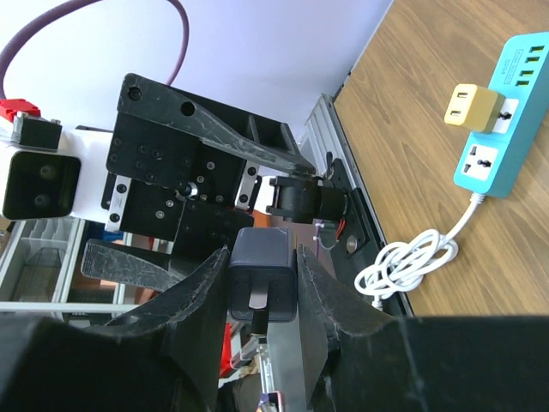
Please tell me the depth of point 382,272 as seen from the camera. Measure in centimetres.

about 45 centimetres

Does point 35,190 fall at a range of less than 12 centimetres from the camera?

no

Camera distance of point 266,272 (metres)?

about 0.13 metres

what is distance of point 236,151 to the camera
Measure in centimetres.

about 17 centimetres

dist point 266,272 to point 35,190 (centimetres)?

about 16 centimetres

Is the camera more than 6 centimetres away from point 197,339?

yes

